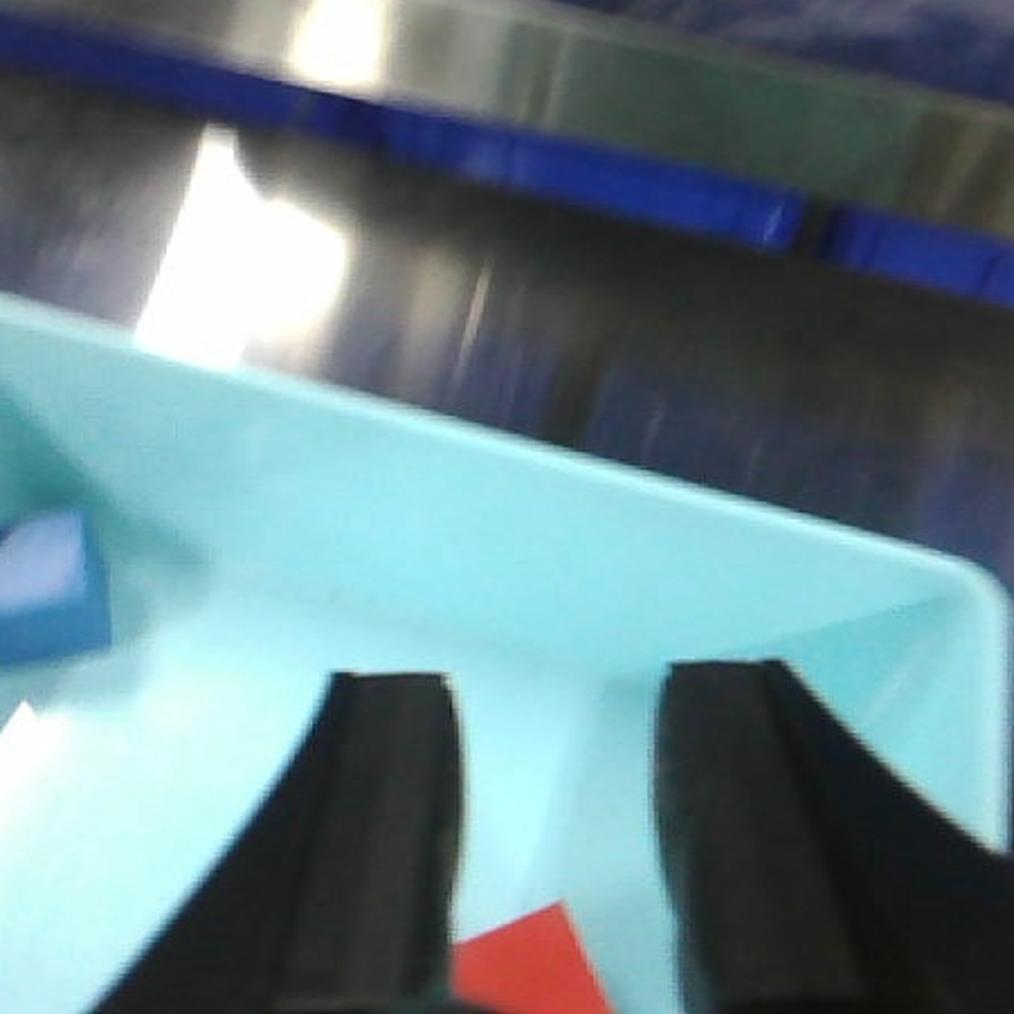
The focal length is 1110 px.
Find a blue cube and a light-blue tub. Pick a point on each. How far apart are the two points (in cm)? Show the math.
Blue cube: at (34, 603), depth: about 34.2 cm
Light-blue tub: at (297, 531), depth: about 35.8 cm
Offset in the image plane: about 7.9 cm
Depth offset = 35.8 - 34.2 = 1.6 cm
Straight-line distance = sqrt(offset in the image plane^2 + depth offset^2) = sqrt(7.9^2 + 1.6^2) = 8.1 cm
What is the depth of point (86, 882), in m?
0.324
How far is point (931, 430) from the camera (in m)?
0.476
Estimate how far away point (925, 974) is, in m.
0.065
